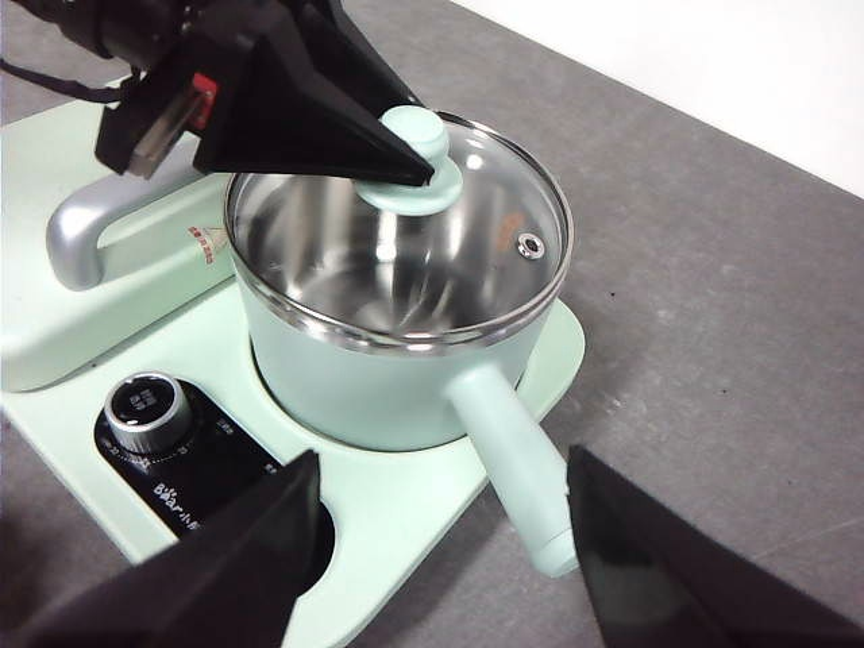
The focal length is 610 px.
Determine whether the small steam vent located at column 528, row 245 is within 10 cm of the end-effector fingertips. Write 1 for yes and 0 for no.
0
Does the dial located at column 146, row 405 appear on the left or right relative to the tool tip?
Should be left.
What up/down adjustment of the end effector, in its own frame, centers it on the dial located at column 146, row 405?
Shift 0.063 m down.
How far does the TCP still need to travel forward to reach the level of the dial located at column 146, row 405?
Around 0.139 m to go.
